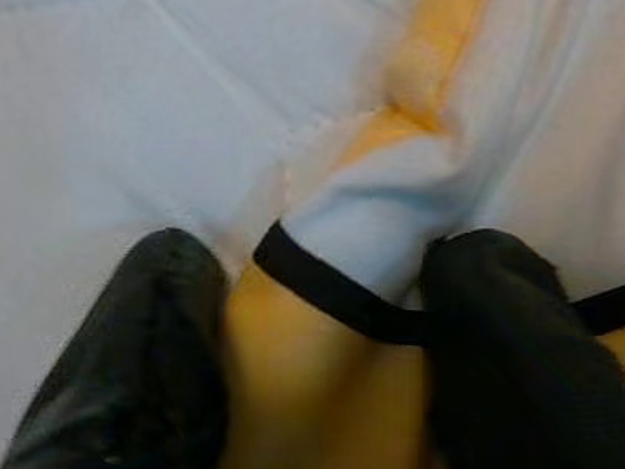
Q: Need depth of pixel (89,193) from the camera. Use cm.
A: About 10.3 cm
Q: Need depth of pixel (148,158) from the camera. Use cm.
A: About 10.2 cm
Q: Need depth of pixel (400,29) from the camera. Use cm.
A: About 9.7 cm
